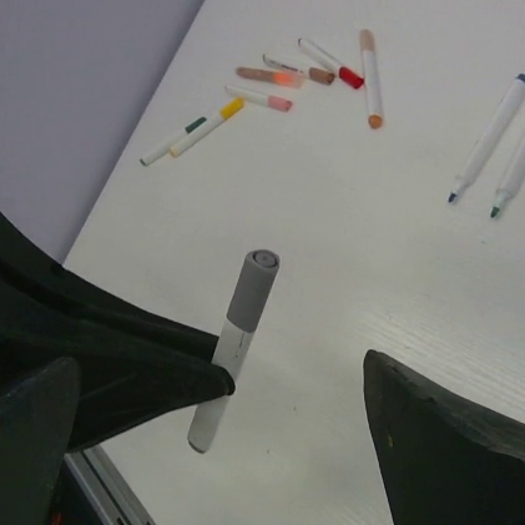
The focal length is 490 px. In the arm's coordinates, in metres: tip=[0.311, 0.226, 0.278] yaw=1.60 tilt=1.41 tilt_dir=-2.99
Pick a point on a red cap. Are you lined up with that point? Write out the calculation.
Red cap: at (349, 76)
Where the gripper would land if lowered vertically: (464, 467)
Offset right in the image ~ -0.022 m
Offset up in the image ~ 0.381 m
Image right, in the arm's axes = (cos(yaw), sin(yaw)) = (cos(1.60), sin(1.60)) = (-0.029, 1.000)
Image up, in the arm's axes = (-sin(yaw), cos(yaw)) = (-1.000, -0.029)
Move = offset right * image right + offset up * image up = -0.022 * (-0.029, 1.000) + 0.381 * (-1.000, -0.029) = (-0.380, -0.033) m
New position = tip + move = (0.311, 0.226) + (-0.380, -0.033) = (-0.069, 0.193) m
Distance to move = sqrt((-0.380)**2 + (-0.033)**2) = 0.381 m
Lined up (within 0.02 m)? 0.381 >= 0.02, so no
